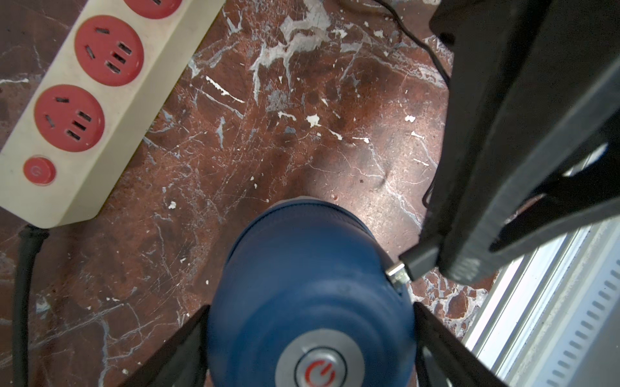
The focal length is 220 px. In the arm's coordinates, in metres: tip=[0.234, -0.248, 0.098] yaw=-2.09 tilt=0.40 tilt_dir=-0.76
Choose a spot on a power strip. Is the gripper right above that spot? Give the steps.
Power strip: at (59, 179)
Spot straight below the gripper: (308, 315)
Gap right in the picture ≈ -0.149 m
Gap up in the picture ≈ 0.055 m
Picture right, in the arm's axes = (cos(yaw), sin(yaw)) = (cos(-2.09), sin(-2.09)) = (-0.496, -0.868)
Picture up, in the arm's axes = (-sin(yaw), cos(yaw)) = (0.868, -0.496)
Move = gap right × picture right + gap up × picture up = -0.149 × (-0.496, -0.868) + 0.055 × (0.868, -0.496) = (0.122, 0.102) m
New position = tip + move = (0.234, -0.248) + (0.122, 0.102) = (0.356, -0.146) m
Length of the move = √(0.122² + 0.102²) = 0.159 m
Lined up (within 0.02 m)? 0.159 ≥ 0.02, so no
